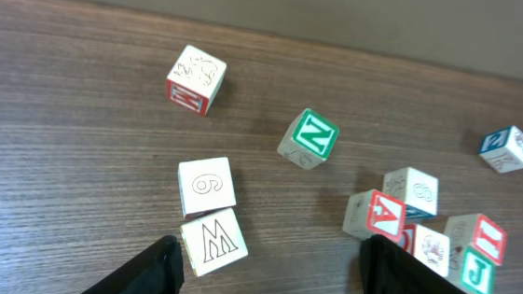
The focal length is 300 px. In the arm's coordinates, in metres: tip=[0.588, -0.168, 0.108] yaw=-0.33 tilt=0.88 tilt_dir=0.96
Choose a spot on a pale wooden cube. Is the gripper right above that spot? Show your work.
Pale wooden cube: pixel (213, 236)
Going straight down, the gripper lands at: (226, 257)
Error right in the picture ≈ -0.009 m
Error up in the picture ≈ 0.011 m
Picture right, in the arm's axes = (cos(yaw), sin(yaw)) = (cos(-0.33), sin(-0.33)) = (0.946, -0.324)
Picture up, in the arm's axes = (-sin(yaw), cos(yaw)) = (0.324, 0.946)
Move = error right · picture right + error up · picture up = -0.009 · (0.946, -0.324) + 0.011 · (0.324, 0.946) = (-0.005, 0.013) m
New position = tip + move = (0.588, -0.168) + (-0.005, 0.013) = (0.583, -0.155) m
Length of the move = √((-0.005)² + 0.013²) = 0.014 m
Lined up (within 0.02 m)? 0.014 < 0.02, so yes
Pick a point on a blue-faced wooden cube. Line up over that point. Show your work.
Blue-faced wooden cube: pixel (506, 151)
Going straight down, the gripper lands at: (226, 257)
Error right in the picture ≈ 0.254 m
Error up in the picture ≈ 0.094 m
Picture right, in the arm's axes = (cos(yaw), sin(yaw)) = (cos(-0.33), sin(-0.33)) = (0.946, -0.324)
Picture up, in the arm's axes = (-sin(yaw), cos(yaw)) = (0.324, 0.946)
Move = error right · picture right + error up · picture up = 0.254 · (0.946, -0.324) + 0.094 · (0.324, 0.946) = (0.271, 0.007) m
New position = tip + move = (0.588, -0.168) + (0.271, 0.007) = (0.859, -0.161) m
Length of the move = √(0.271² + 0.007²) = 0.271 m
Already lined up (within 0.02 m)? 0.271 ≥ 0.02, so no
